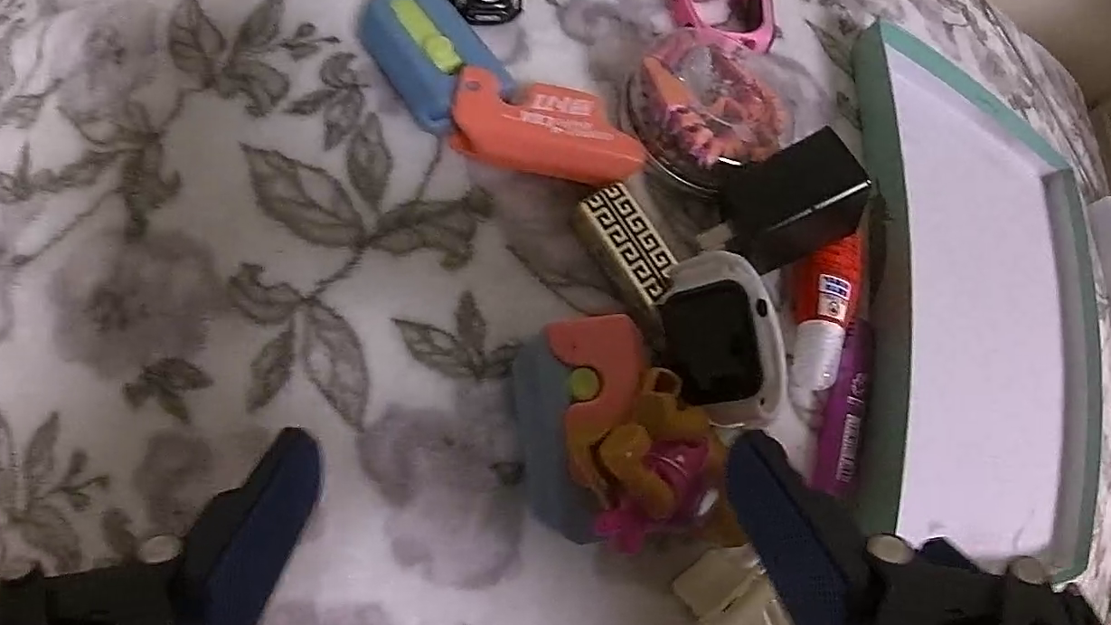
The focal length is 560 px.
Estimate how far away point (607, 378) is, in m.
0.167
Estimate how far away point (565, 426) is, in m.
0.159
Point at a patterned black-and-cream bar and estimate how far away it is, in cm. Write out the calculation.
Location: (626, 242)
Edges: (603, 265), (657, 229)
Apparent size = sqrt((657 - 603)^2 + (265 - 229)^2) = 65 px
Physical size: about 2.3 cm
Distance = focal length * physical size / apparent size = 560 * 2.3 / 65 = 19.8 cm
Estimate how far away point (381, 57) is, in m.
0.199
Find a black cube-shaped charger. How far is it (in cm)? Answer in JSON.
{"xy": [798, 197], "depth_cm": 17.3}
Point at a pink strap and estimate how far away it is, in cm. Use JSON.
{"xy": [726, 12], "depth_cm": 25.3}
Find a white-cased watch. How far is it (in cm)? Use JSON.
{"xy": [721, 337], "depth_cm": 16.2}
